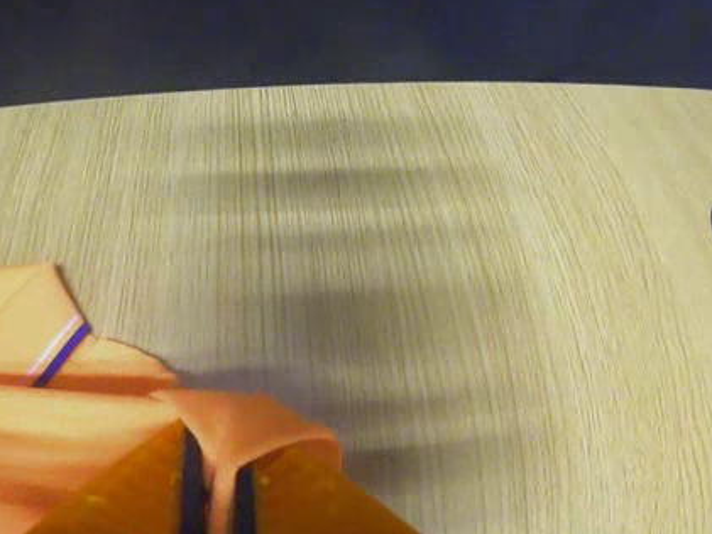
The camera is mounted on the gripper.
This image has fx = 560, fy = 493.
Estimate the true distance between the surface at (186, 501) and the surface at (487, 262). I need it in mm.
205 millimetres
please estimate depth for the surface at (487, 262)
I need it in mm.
274 millimetres
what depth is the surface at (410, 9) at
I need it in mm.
271 millimetres
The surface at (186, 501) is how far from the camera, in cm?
10.6 centimetres
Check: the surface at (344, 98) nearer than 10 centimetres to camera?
no
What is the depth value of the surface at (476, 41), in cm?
30.2 centimetres
